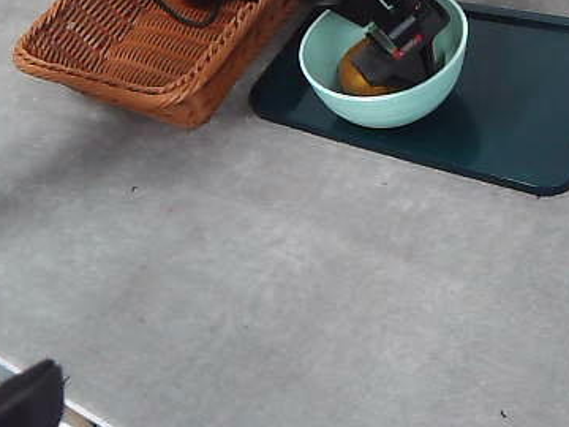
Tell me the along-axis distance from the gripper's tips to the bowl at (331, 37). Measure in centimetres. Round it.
44 cm
